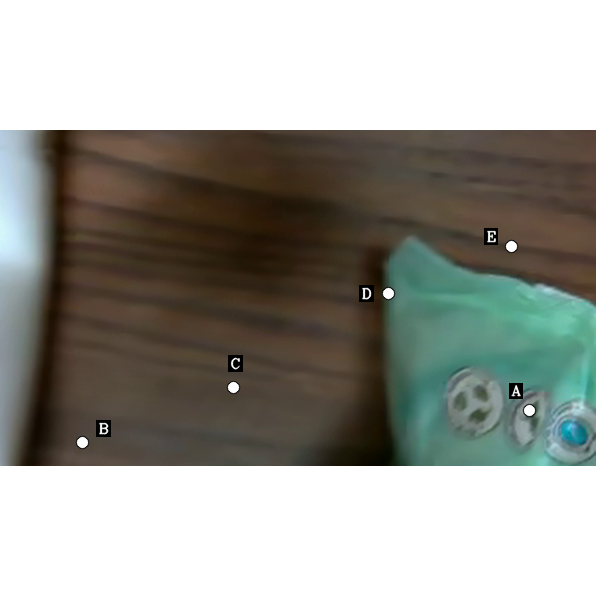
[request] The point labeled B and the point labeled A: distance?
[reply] 11.6 centimetres
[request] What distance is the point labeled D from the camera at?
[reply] 14.0 centimetres
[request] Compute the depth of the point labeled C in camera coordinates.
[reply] 14.8 centimetres
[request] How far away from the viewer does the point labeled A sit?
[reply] 13.2 centimetres
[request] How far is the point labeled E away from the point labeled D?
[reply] 3.4 centimetres
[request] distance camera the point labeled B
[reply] 15.1 centimetres
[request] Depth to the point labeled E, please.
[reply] 14.3 centimetres
